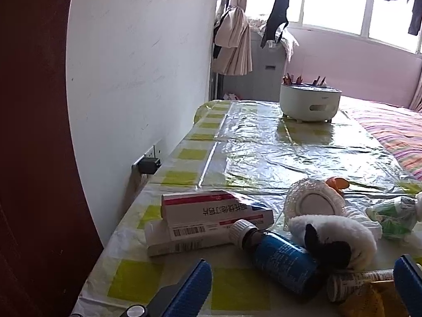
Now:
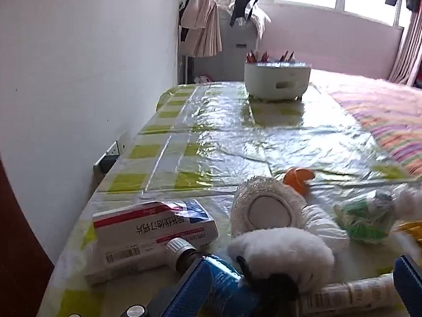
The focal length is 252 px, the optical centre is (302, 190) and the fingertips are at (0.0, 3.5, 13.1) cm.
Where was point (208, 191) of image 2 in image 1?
[257, 191]
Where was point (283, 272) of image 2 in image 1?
[346, 242]
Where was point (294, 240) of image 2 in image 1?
[346, 220]
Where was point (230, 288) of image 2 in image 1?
[293, 256]
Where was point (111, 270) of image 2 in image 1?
[175, 243]
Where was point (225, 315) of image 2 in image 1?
[289, 276]
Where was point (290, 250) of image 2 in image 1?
[350, 227]
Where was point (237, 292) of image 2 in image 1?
[302, 257]
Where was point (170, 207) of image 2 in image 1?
[234, 196]
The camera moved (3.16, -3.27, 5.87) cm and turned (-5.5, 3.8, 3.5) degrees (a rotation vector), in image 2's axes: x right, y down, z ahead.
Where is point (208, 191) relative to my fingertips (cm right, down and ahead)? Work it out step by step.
In image 1: (257, 191)
Lens distortion: too large to triangulate
Depth by eye: about 33.1 cm
Right of the camera: about -13.0 cm
Down from the camera: about 0.2 cm
From the fingertips = (right, down, depth) - fingertips = (-13.0, 0.2, 33.1) - (0.0, 3.5, 13.1) = (-13.0, -3.3, 20.0) cm
Between the fingers? no
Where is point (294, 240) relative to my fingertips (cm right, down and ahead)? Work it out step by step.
In image 1: (346, 220)
Lens distortion: small
Without the rotation = (346, 220) rotated by (5.5, -3.8, -3.5) degrees = (330, 193)
Disparity in y = 193 - 240 = -47 px
Pixels from centre = 193 - 190 = 3 px
Depth = (focal length * move down - pixels from centre * move ahead) / disparity = (252 * (-3.27) - 3 * 5.87) / (-47) = (-824.04 - 17.61) / (-47) = -841.65 / (-47) = 17.9 cm
Right of the camera = (x - centre x) * depth / focal length = (294 - 302) * 17.9 / 252 = -0.6 cm
Down from the camera = (y - centre y) * depth / focal length = (240 - 190) * 17.9 / 252 = 3.6 cm
From the fingertips = (right, down, depth) - fingertips = (-0.6, 3.6, 17.9) - (0.0, 3.5, 13.1) = (-0.6, 0.1, 4.8) cm
Between the fingers? no
